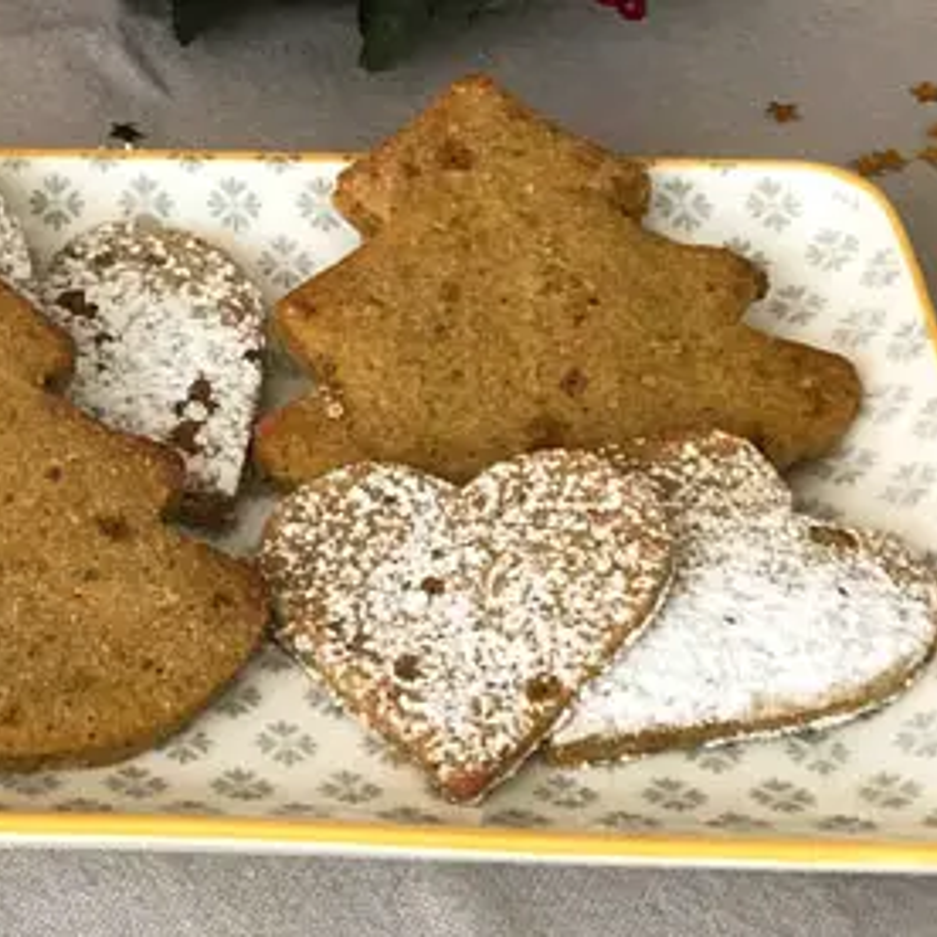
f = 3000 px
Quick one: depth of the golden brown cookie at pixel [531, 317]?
~56.2 centimeters
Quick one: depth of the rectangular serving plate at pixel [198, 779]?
~51.0 centimeters
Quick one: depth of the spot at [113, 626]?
~50.8 centimeters
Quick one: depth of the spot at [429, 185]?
~58.1 centimeters
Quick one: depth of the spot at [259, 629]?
~51.4 centimeters
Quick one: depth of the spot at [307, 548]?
~52.6 centimeters
